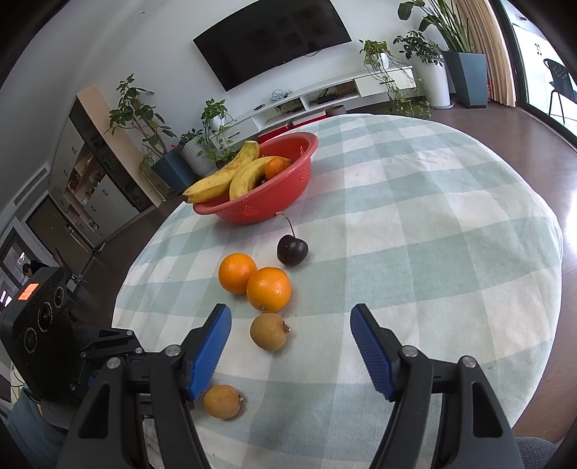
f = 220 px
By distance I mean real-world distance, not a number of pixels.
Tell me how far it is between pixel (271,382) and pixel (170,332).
Somewhere around 150 mm.
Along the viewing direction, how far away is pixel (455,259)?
132 mm.
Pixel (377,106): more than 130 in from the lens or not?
No.
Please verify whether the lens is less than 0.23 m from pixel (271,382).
Yes.
